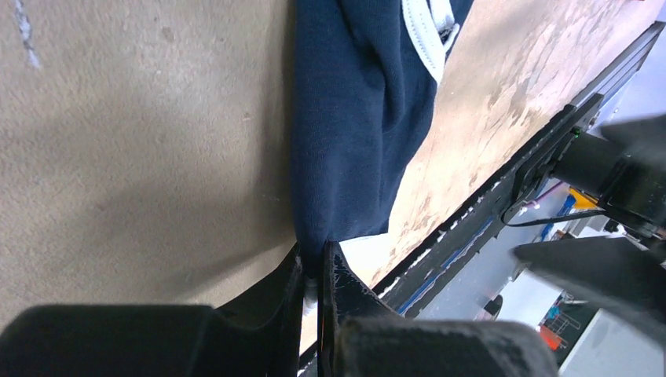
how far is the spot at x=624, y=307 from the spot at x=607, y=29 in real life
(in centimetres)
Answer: Around 33.6 centimetres, point to point.
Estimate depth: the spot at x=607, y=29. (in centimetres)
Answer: It's roughly 33.7 centimetres from the lens.
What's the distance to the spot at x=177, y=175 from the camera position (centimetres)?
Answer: Approximately 10.0 centimetres.
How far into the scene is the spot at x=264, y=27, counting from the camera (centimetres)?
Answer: It's about 9.5 centimetres away.
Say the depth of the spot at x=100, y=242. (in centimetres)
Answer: Its depth is about 9.4 centimetres.
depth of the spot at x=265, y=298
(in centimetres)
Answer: Approximately 8.4 centimetres.
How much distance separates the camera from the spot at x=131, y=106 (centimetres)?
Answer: Around 8.2 centimetres.
